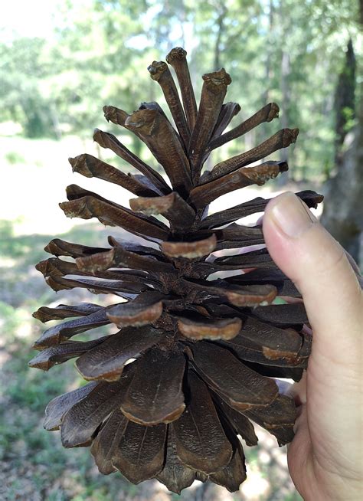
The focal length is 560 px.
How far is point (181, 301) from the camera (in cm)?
21.8
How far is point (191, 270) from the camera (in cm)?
22.2
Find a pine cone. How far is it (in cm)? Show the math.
Position in the image: (176, 299)
Edge pixels: (167, 486), (185, 54)
Size in pixels = √((185 − 167)² + (486 − 54)²) = 432 px
True size ≈ 16.5 cm
Depth = focal length × true size ÷ size in pixels = 560 × 16.5 ÷ 432 = 21.4 cm
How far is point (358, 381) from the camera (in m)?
0.239
